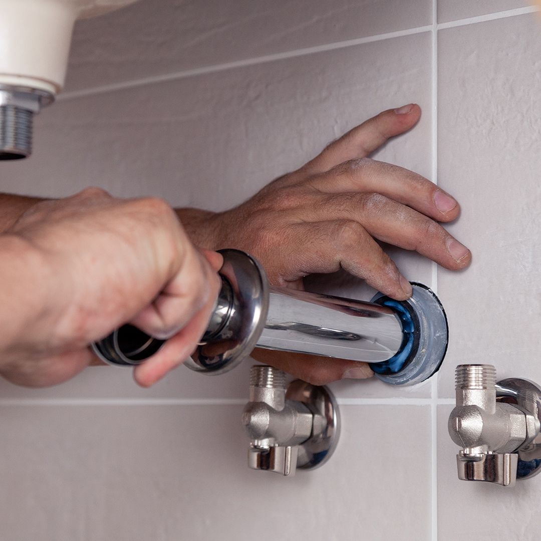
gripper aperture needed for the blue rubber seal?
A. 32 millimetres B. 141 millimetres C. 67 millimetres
A.
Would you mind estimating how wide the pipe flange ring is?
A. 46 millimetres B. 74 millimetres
A.
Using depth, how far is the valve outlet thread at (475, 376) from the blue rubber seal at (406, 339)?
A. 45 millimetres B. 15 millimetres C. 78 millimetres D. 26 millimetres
A.
